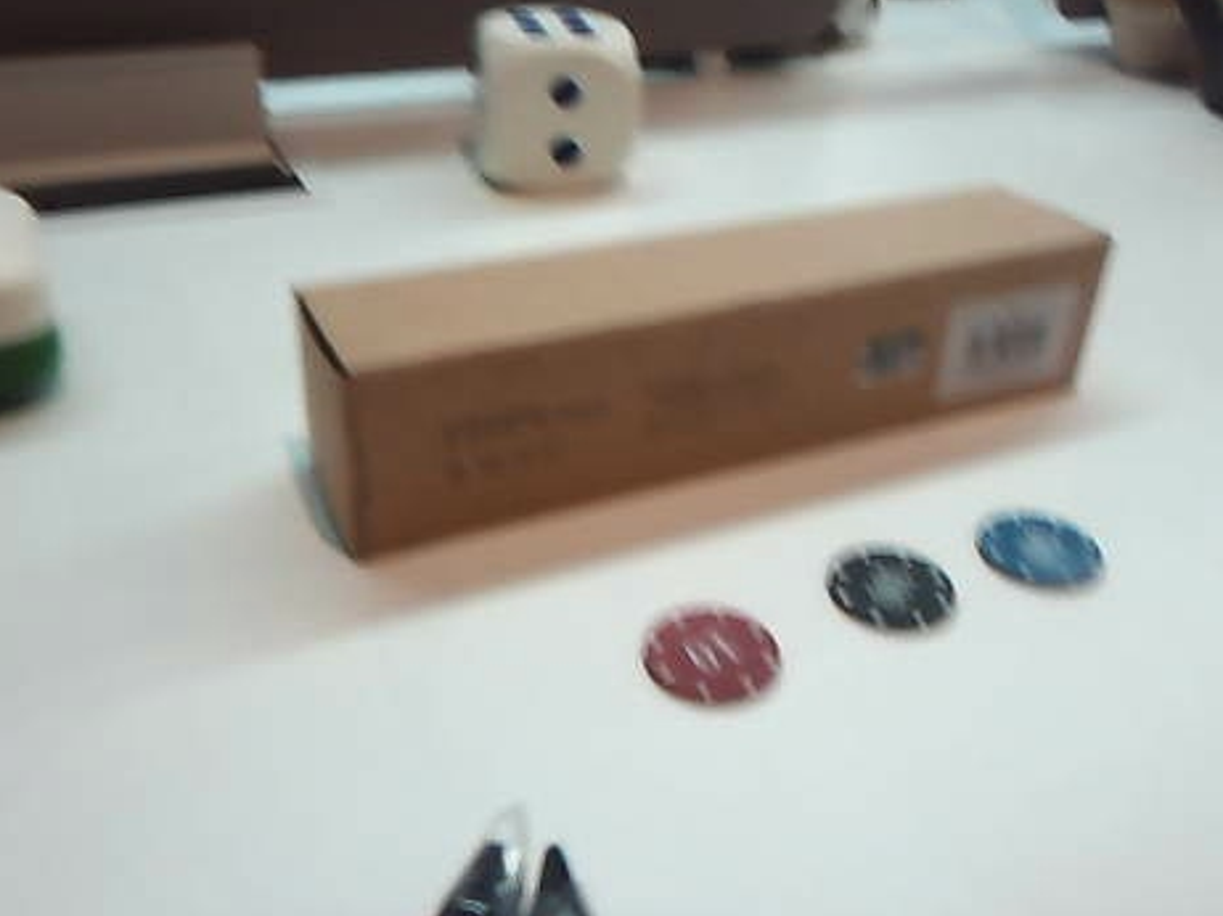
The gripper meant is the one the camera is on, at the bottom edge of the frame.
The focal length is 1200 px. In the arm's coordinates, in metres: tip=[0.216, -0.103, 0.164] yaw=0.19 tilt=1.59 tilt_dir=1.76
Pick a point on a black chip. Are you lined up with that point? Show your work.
Black chip: pixel (896, 589)
Going straight down, the gripper lands: below the picture
Gap right in the picture ≈ 0.086 m
Gap up in the picture ≈ 0.232 m
Picture right, in the arm's axes = (cos(yaw), sin(yaw)) = (cos(0.19), sin(0.19)) = (0.982, 0.189)
Picture up, in the arm's axes = (-sin(yaw), cos(yaw)) = (-0.189, 0.982)
Move = gap right × picture right + gap up × picture up = 0.086 × (0.982, 0.189) + 0.232 × (-0.189, 0.982) = (0.041, 0.244) m
Target = tip + move = (0.216, -0.103) + (0.041, 0.244) = (0.257, 0.141) m
Length of the move = √(0.041² + 0.244²) = 0.247 m
Lined up (within 0.02 m)? 0.247 ≥ 0.02, so no
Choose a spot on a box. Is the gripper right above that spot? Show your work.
Box: pixel (692, 361)
Going straight down, the gripper lands: below the picture
Gap right in the picture ≈ 0.025 m
Gap up in the picture ≈ 0.283 m
Picture right, in the arm's axes = (cos(yaw), sin(yaw)) = (cos(0.19), sin(0.19)) = (0.982, 0.189)
Picture up, in the arm's axes = (-sin(yaw), cos(yaw)) = (-0.189, 0.982)
Move = gap right × picture right + gap up × picture up = 0.025 × (0.982, 0.189) + 0.283 × (-0.189, 0.982) = (-0.029, 0.283) m
Target = tip + move = (0.216, -0.103) + (-0.029, 0.283) = (0.187, 0.180) m
Length of the move = √((-0.029)² + 0.283²) = 0.284 m
Lined up (within 0.02 m)? 0.284 ≥ 0.02, so no
